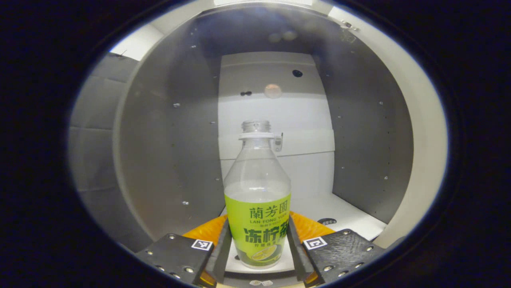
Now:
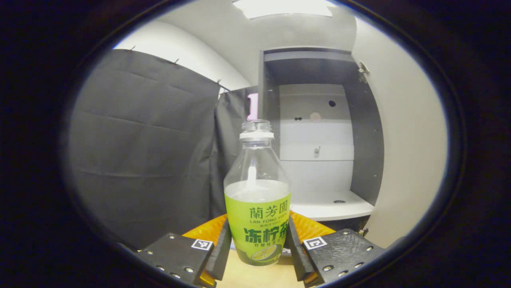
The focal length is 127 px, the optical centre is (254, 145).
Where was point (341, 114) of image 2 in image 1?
[311, 86]
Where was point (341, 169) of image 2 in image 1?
[318, 163]
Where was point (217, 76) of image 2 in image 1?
hidden
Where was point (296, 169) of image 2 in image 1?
hidden
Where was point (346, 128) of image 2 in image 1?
[320, 105]
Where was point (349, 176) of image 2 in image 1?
[330, 174]
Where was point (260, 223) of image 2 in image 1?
moved
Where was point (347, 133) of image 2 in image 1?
[322, 113]
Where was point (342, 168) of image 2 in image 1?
[319, 163]
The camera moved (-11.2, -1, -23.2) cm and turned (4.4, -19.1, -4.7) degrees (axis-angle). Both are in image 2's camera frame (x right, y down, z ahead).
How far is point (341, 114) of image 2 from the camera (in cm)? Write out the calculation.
In image 1: (311, 86)
Lens distortion: too large to triangulate
Depth by eye ~ 56.4 cm
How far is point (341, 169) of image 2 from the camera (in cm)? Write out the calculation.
In image 1: (318, 163)
Lens distortion: too large to triangulate
Depth by eye ~ 53.5 cm
